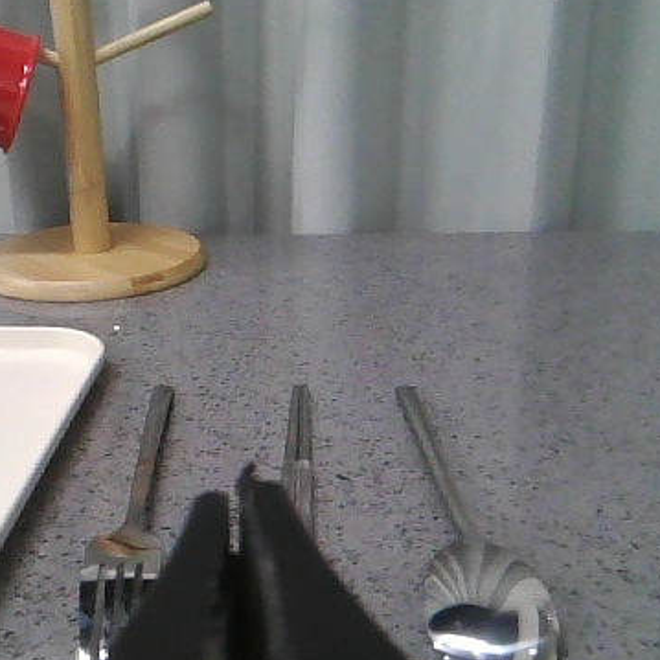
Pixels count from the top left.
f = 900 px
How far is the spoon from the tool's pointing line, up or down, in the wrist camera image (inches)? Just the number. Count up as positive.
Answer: -3.9
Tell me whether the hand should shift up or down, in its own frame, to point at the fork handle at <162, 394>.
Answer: down
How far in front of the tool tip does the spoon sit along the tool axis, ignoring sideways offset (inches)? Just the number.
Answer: 4.2
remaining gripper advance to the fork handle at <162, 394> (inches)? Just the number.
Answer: 10.7
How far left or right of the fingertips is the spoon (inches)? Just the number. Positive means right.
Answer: 2.8
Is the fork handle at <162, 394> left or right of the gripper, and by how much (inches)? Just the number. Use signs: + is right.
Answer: -1.3
